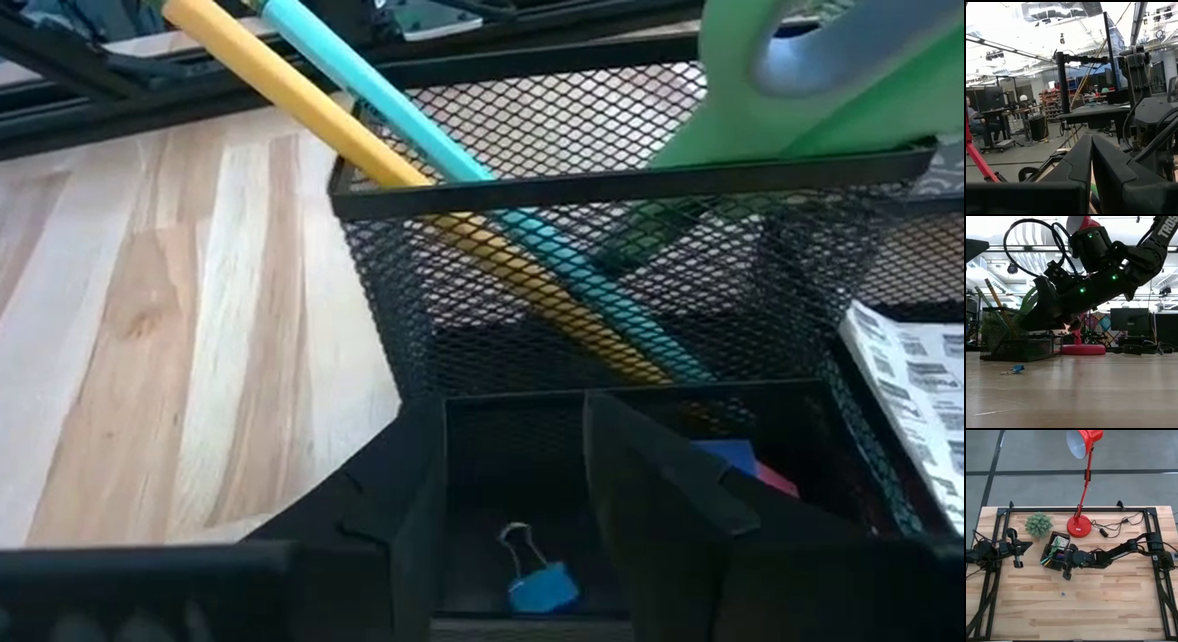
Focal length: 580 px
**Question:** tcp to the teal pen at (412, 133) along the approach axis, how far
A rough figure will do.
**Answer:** 0.02 m in the pointing direction.

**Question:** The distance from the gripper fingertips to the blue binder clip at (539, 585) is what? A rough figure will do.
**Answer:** About 0.06 m straight-line.

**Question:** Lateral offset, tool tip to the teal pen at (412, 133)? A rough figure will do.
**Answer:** Should be 0.02 m left.

